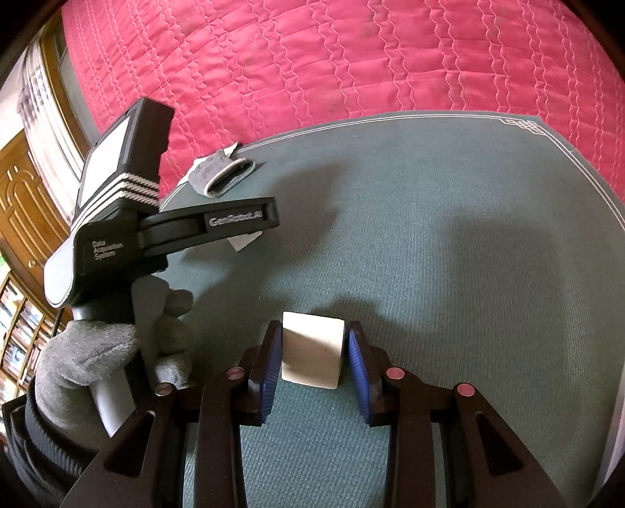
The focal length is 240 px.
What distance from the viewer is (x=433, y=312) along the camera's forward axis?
121mm

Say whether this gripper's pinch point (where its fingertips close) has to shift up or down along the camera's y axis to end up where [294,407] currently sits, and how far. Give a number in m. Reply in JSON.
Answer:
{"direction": "down", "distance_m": 0.039}

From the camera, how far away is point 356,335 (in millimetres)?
103

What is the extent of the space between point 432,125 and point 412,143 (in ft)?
0.257

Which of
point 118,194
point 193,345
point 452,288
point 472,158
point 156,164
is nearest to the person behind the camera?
point 118,194

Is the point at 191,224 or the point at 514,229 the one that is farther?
the point at 514,229

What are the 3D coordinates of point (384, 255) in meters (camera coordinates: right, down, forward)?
(0.049, -0.006, 0.159)

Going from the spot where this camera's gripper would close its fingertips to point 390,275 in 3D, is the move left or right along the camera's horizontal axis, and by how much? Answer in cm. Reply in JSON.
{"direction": "right", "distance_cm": 4.8}

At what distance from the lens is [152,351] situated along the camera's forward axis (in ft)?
0.339

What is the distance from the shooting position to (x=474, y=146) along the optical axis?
8.52 inches

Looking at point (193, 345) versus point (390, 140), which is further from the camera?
point (390, 140)

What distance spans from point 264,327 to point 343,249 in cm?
7.9

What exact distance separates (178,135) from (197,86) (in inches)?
5.99

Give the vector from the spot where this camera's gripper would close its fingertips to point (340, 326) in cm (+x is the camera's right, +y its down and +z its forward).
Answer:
(1.1, -0.9, -2.4)

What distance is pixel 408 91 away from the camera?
323 millimetres

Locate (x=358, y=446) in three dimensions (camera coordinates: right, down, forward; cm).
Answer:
(2.1, 8.5, 8.8)

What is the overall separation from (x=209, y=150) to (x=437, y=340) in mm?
606

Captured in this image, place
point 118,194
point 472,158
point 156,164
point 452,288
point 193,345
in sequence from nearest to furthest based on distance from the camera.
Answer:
1. point 118,194
2. point 156,164
3. point 452,288
4. point 193,345
5. point 472,158

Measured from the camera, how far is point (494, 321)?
4.04 inches

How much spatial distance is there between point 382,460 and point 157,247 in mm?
142

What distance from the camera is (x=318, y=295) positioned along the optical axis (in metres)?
0.156

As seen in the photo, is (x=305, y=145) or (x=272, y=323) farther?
(x=305, y=145)

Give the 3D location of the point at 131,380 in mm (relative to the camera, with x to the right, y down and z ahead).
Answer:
(-92, 59, 86)

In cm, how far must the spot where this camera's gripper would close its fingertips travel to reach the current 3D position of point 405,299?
5.5

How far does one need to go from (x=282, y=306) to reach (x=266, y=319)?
14 mm

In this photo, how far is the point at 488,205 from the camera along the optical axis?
6.11 inches

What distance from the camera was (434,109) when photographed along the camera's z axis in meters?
0.330
